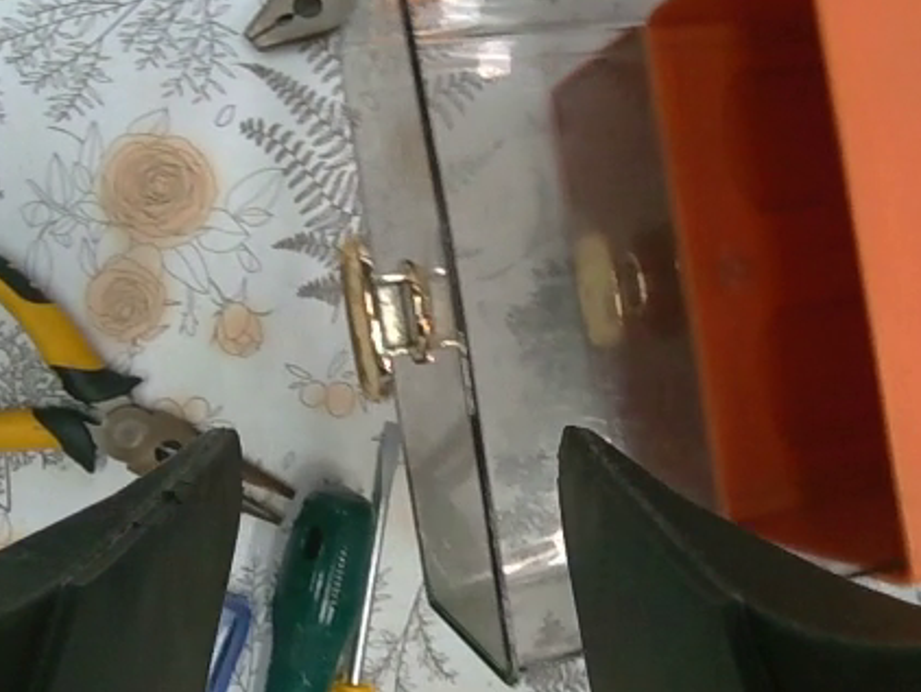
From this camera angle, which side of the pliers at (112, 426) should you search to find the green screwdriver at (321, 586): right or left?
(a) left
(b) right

b

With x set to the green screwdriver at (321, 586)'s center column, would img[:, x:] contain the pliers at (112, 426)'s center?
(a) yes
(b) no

b

